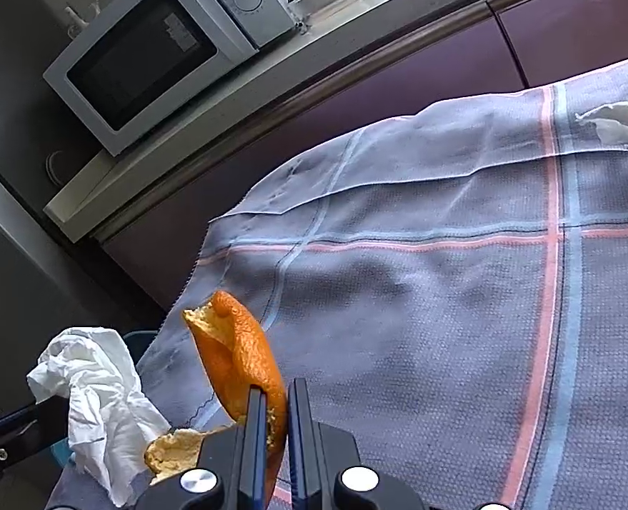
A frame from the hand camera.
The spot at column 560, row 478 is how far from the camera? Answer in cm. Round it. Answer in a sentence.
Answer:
The scene depth at the spot at column 560, row 478 is 11 cm.
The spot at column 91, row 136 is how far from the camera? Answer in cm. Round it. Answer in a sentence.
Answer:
The scene depth at the spot at column 91, row 136 is 87 cm.
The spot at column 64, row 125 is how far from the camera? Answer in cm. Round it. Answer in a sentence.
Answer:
The scene depth at the spot at column 64, row 125 is 81 cm.
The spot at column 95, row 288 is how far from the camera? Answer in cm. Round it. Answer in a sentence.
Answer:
The scene depth at the spot at column 95, row 288 is 72 cm.
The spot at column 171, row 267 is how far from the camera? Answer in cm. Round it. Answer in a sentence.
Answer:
The scene depth at the spot at column 171, row 267 is 73 cm.
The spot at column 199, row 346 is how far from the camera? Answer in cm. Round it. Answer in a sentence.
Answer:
The scene depth at the spot at column 199, row 346 is 15 cm.
